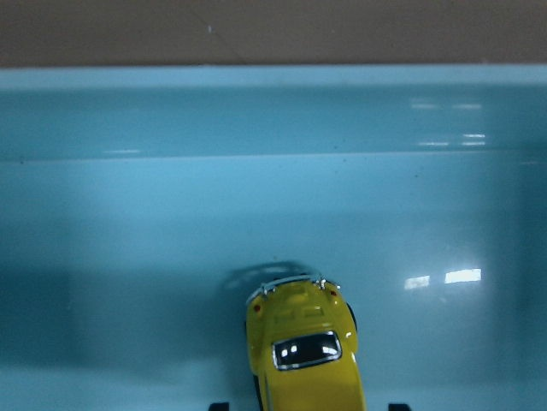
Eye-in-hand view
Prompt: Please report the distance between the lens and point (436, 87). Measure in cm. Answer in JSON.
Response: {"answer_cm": 8.7}

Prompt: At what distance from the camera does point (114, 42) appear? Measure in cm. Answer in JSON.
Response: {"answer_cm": 17.8}

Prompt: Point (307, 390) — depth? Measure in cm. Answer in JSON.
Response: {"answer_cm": 14.1}

